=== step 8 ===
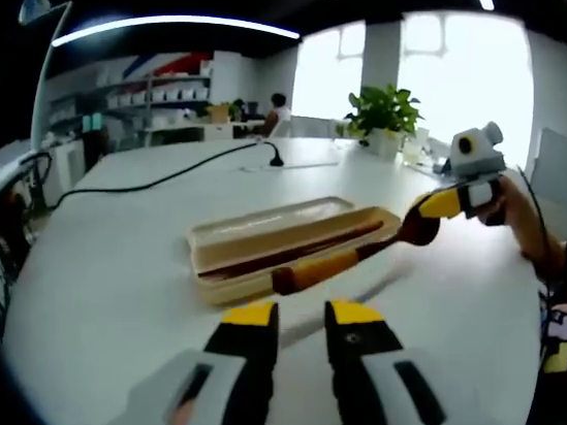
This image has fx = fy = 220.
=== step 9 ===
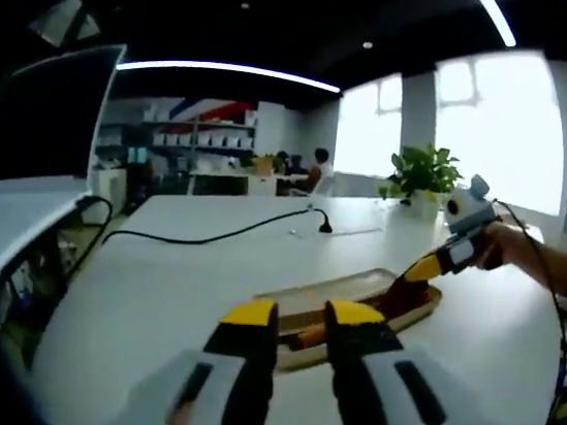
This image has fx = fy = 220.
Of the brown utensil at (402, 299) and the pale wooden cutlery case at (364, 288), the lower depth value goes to the brown utensil.
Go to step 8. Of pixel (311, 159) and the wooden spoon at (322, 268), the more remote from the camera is pixel (311, 159).
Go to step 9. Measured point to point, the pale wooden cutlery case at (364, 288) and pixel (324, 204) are 71.7 cm apart.
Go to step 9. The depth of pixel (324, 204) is 99.3 cm.
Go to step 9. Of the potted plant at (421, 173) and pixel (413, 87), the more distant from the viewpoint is pixel (413, 87).
